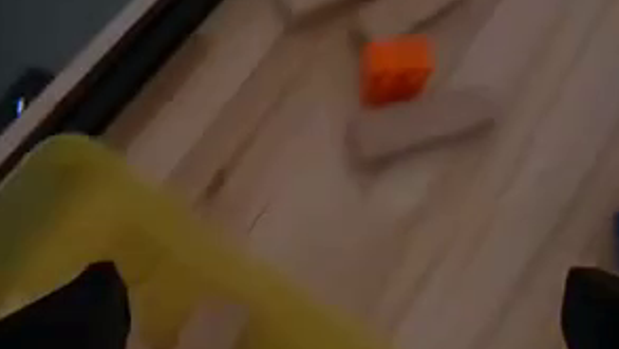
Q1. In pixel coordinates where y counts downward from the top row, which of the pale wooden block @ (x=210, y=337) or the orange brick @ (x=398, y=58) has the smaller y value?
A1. the orange brick

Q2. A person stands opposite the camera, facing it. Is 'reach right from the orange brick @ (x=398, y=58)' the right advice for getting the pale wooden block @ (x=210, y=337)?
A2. yes

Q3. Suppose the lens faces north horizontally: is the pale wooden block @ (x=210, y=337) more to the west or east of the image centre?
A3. west

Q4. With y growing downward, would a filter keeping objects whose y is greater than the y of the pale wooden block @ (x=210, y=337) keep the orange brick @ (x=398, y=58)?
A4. no

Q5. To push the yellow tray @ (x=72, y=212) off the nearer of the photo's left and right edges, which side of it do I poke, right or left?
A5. right

